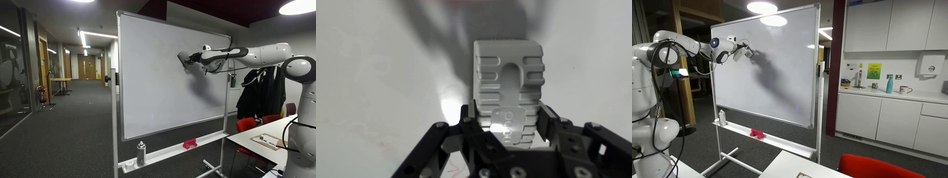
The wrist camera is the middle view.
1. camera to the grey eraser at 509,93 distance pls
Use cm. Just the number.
14.0
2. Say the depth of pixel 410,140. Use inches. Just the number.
8.4
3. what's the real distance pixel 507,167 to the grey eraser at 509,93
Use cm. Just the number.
7.3
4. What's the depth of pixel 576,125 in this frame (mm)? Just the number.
230
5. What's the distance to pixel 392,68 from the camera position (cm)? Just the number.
16.6
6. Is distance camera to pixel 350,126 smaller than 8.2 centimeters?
No.
